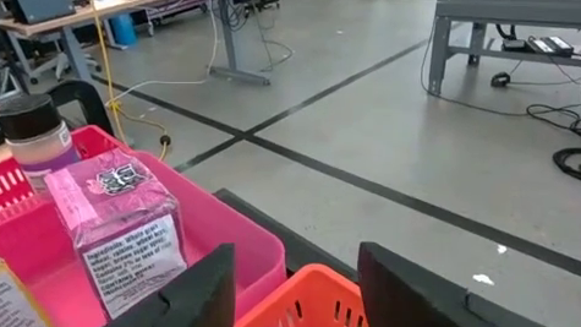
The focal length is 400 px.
How far to the side of the end effector does the pink carton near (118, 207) lie? Roughly is fine. 7 cm to the left
What lateral offset separates the small bottle near (33, 126) from the gripper's fingertips? Roughly is fine. 19 cm to the left
Tell me how much farther the gripper must advance to line up with the pink carton. Roughly is fine. Around 5 cm
Measured only along the gripper's pointing direction, how far away from the fingertips is the small bottle near (33, 126)? Roughly is fine. Around 21 cm
